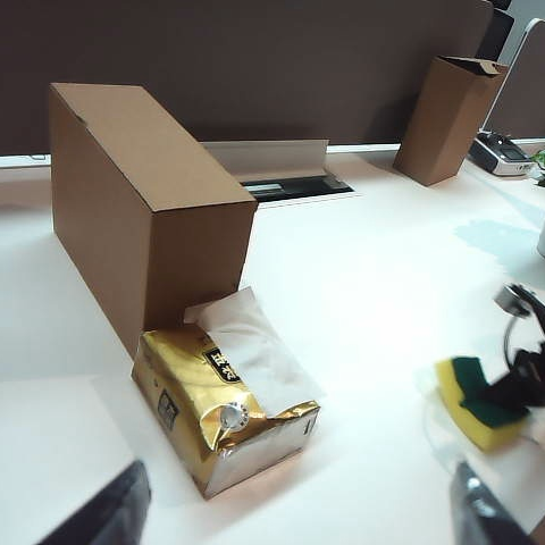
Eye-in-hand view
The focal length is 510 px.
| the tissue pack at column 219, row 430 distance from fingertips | 309 millimeters |
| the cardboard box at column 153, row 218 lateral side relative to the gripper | Left |
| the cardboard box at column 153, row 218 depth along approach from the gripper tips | 286 millimeters |
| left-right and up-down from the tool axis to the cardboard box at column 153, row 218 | 137 millimeters left; 69 millimeters down |
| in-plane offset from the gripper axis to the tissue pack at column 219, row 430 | 88 millimeters left; 207 millimeters down |
